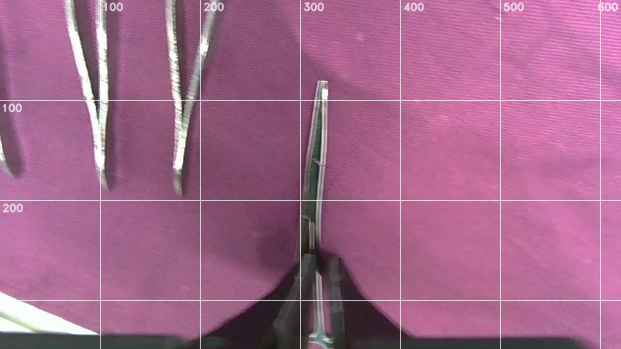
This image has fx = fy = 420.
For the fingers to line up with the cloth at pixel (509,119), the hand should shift 5.5 cm to the right.
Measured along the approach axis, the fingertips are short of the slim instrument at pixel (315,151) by 1.5 cm.
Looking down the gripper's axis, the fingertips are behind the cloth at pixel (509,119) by 1.5 cm.
